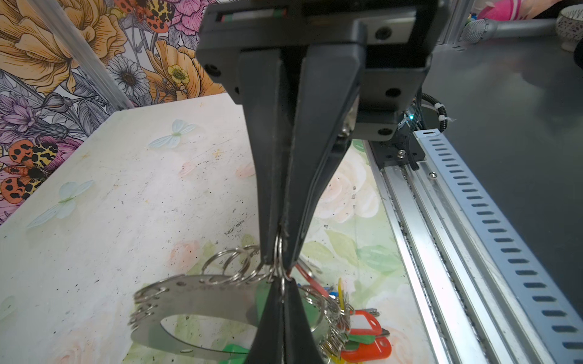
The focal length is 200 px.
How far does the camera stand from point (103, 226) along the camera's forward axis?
13.81 inches

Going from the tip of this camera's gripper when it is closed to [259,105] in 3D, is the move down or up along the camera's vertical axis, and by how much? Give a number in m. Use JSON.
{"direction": "up", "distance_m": 0.076}

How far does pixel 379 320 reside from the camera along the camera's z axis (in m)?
0.205

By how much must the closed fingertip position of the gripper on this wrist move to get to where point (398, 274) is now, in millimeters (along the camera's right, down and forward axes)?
(128, 53, 133)

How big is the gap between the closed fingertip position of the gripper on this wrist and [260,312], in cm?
2.6

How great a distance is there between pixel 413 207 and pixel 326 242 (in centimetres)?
12.7

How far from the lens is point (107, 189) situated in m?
0.413

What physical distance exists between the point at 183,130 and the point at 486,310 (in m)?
0.583

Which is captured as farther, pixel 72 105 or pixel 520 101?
pixel 72 105

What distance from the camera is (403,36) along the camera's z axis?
78 millimetres

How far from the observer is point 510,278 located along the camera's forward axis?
0.680 feet

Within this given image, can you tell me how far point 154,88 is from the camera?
2.254 feet

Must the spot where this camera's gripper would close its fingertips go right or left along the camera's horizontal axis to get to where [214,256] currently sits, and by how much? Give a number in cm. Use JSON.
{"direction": "left", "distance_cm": 9.0}

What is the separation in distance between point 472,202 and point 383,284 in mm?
161

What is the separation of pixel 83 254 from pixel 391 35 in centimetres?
46.3

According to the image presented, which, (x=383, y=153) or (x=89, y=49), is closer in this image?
(x=383, y=153)

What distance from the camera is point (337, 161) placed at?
0.111 metres

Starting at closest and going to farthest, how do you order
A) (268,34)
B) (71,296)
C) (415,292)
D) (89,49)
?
(268,34), (415,292), (71,296), (89,49)

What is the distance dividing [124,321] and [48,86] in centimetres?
63.3

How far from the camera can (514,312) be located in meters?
0.191

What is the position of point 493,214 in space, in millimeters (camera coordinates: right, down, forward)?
(256, 45, 249)

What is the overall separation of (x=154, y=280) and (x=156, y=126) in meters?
0.408

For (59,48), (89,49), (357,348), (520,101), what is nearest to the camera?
(357,348)

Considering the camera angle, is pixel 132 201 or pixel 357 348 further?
pixel 132 201

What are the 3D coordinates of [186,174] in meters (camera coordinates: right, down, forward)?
(-0.189, 0.000, 0.398)

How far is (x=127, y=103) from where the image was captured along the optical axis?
71.8cm

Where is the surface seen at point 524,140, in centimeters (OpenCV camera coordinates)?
(36.4, -4.8, 30.9)
